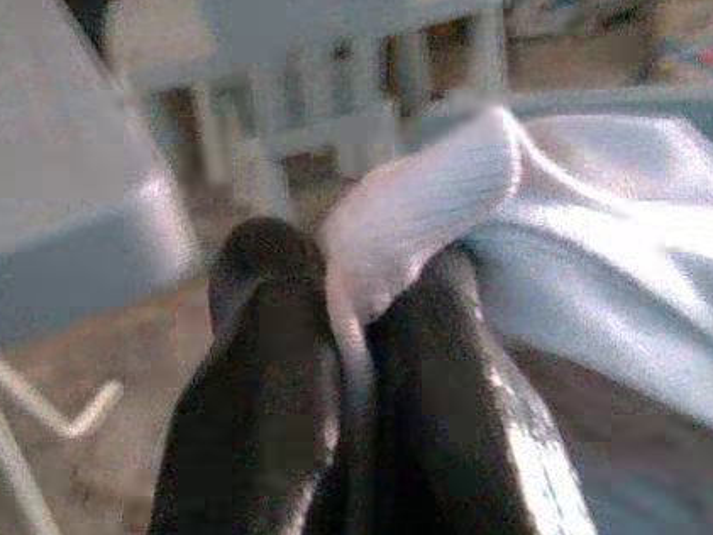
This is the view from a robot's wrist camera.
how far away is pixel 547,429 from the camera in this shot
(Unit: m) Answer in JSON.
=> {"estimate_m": 0.066}
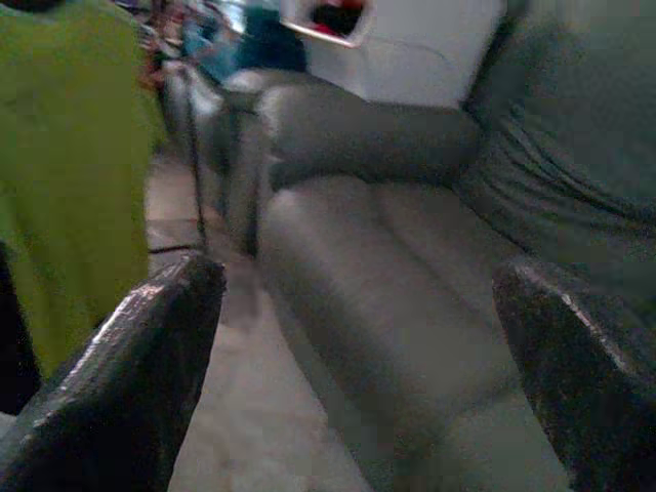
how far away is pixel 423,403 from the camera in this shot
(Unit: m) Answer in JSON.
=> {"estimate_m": 0.532}
